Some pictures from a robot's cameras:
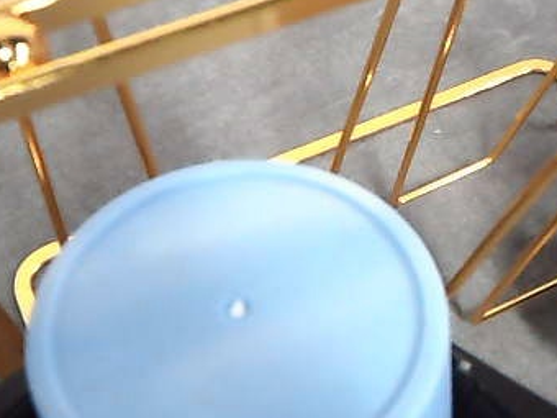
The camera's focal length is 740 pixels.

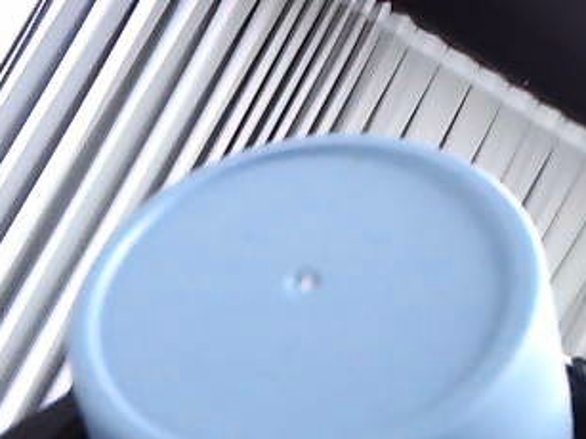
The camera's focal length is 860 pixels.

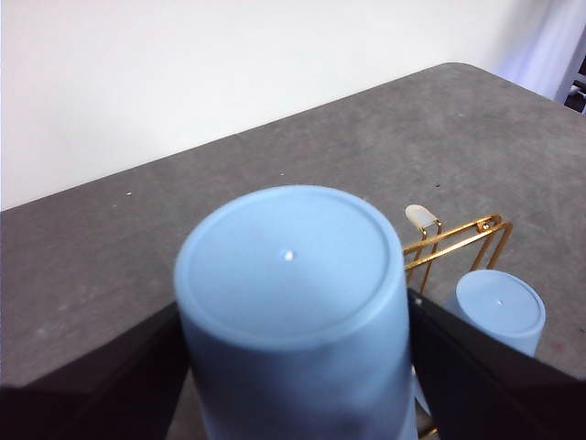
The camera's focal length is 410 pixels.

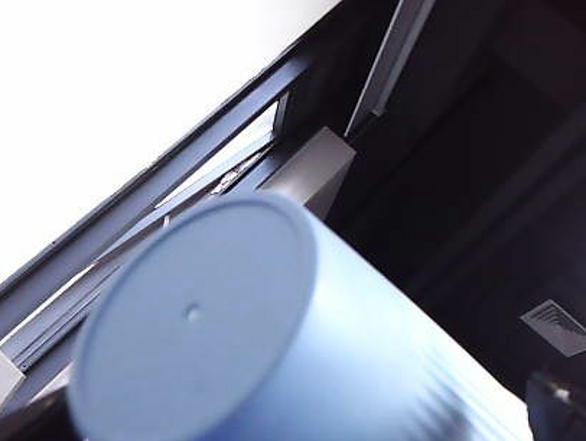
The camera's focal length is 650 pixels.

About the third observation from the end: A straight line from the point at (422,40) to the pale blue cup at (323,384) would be 3.580 metres long.
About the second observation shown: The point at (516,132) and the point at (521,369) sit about 3.676 metres from each other.
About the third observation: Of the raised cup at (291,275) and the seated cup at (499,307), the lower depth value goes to the raised cup.
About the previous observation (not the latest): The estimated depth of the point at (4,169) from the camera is 0.525 metres.
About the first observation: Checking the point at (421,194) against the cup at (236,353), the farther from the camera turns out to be the point at (421,194).
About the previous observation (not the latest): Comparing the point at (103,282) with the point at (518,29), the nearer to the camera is the point at (103,282).
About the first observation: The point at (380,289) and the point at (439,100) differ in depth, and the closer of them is the point at (380,289).
